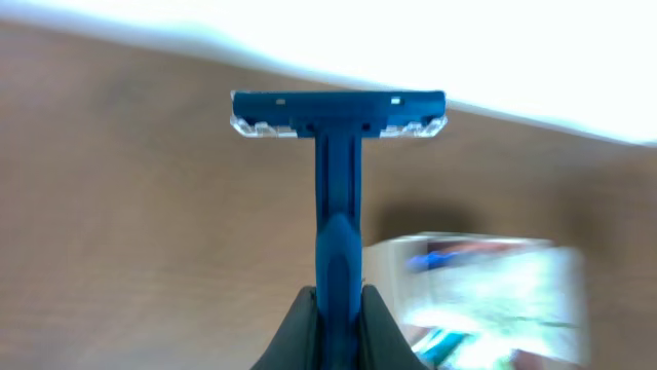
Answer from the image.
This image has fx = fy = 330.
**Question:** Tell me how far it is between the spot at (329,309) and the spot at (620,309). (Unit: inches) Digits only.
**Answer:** 28.6

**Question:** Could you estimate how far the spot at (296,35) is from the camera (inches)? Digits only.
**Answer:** 16.2

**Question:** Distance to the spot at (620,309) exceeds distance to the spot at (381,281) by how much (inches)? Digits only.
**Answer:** 7.2

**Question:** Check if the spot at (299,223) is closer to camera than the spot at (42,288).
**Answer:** No.

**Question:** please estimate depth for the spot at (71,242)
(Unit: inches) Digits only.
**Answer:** 12.2

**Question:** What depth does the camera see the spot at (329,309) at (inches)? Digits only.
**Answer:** 3.0

